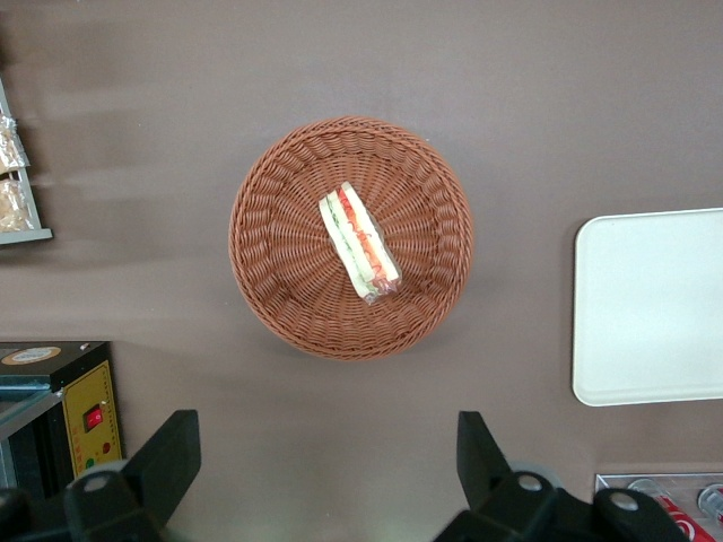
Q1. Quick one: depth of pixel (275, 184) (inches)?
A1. 21.4

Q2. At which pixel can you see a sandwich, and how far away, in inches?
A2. (358, 241), 19.0 in

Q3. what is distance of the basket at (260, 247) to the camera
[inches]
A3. 22.1

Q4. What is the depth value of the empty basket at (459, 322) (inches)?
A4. Not visible.

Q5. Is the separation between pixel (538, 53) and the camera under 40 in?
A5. Yes.

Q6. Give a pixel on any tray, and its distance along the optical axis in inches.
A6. (649, 306), 23.2 in

